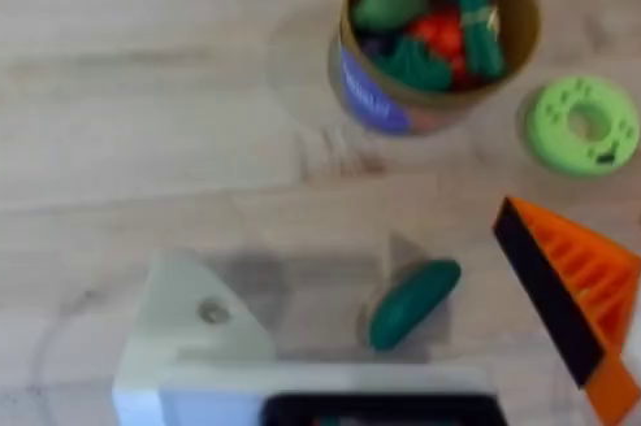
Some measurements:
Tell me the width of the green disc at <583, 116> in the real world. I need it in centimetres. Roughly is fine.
About 9 centimetres.

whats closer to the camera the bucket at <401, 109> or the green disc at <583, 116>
The bucket.

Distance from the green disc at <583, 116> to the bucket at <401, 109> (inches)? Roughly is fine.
About 7 inches.

